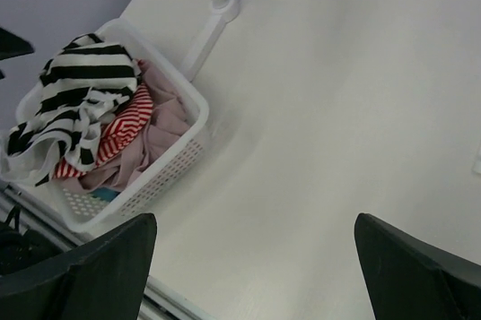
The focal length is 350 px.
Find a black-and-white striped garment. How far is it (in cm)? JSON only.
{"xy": [91, 78], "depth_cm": 51.8}
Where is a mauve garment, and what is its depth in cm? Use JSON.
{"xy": [166, 125], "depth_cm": 54.6}
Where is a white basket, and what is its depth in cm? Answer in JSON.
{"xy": [82, 212], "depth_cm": 52.9}
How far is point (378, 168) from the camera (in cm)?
48.3
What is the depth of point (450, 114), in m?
0.479
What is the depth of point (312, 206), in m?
0.493
